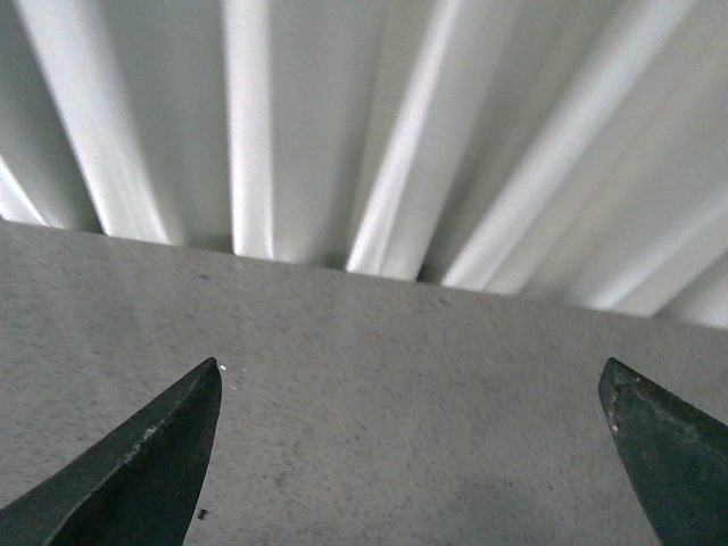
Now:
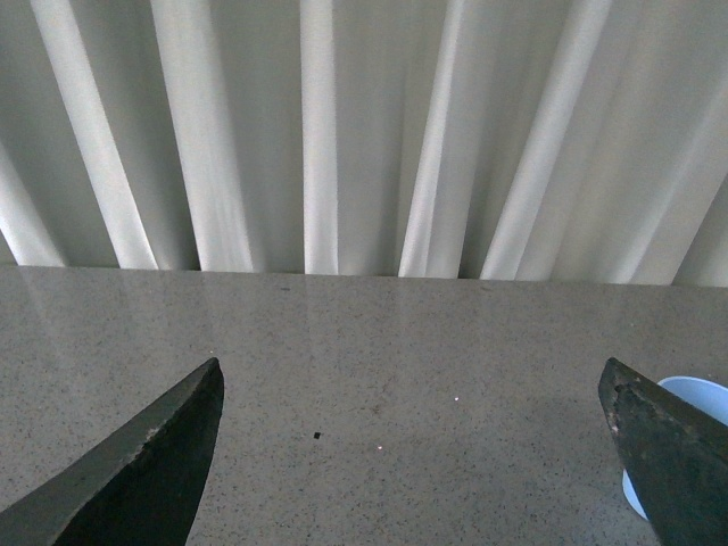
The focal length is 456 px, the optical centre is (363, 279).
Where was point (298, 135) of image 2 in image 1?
[224, 90]
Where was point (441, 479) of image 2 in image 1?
out of view
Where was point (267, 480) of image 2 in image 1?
out of view
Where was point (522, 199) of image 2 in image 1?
[506, 216]
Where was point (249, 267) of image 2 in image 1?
[164, 239]
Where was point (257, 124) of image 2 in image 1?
[165, 67]
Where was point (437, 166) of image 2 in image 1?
[403, 168]
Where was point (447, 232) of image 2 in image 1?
[409, 236]
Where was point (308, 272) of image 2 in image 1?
[237, 252]
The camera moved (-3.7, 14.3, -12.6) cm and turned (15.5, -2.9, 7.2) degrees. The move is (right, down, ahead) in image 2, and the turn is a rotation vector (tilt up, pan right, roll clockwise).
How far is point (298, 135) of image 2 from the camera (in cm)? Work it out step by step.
In image 1: (224, 90)
Lens distortion: small
With the camera's turn undone = (224, 90) rotated by (-15.5, 2.9, -7.2) degrees = (244, 240)
Disparity in y = 240 - 135 = 105 px
Pixels from centre = 240 - 279 = -39 px
Depth = (focal length · move down - pixels from centre · move ahead) / disparity = (456 · 14.3 - (-39) · (-12.6)) / 105 = (6520.8 - 491.4) / 105 = 6029.4 / 105 = 57.4 cm
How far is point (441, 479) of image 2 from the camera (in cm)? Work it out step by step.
In image 1: out of view, so can't triangulate
Depth by eye ≈ 38.8 cm
